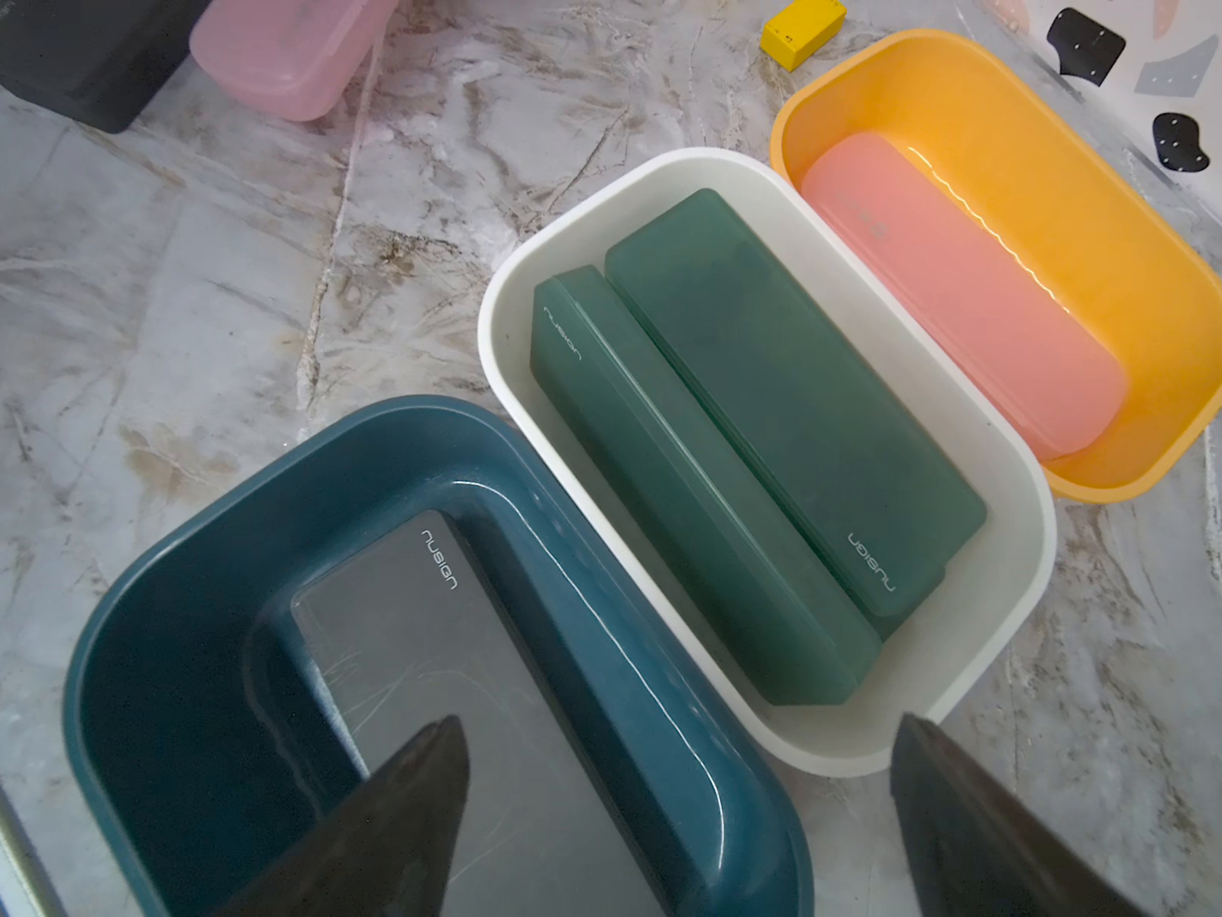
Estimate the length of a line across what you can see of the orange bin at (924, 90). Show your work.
Actual size ≈ 24.4 cm
Edges: (852, 57), (1189, 445)
Size in pixels = √((1189 - 852)² + (445 - 57)²) = 514 px
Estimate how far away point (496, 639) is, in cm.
21.4
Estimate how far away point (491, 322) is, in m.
0.212
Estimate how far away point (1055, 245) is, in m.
0.308
